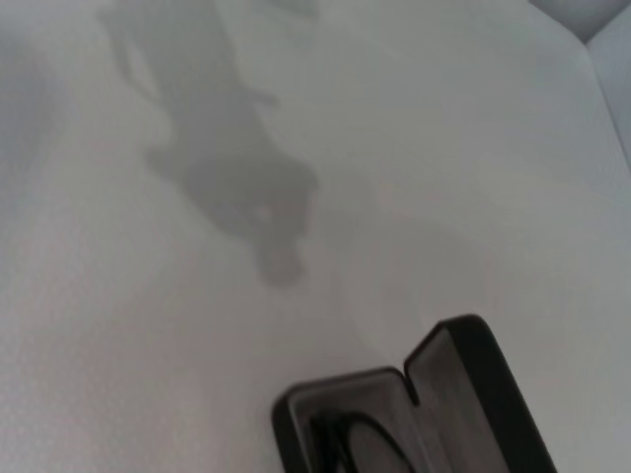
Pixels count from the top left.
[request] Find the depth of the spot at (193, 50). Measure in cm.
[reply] approximately 32.5 centimeters
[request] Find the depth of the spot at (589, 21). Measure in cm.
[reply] approximately 68.4 centimeters
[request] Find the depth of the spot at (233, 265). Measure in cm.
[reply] approximately 27.0 centimeters
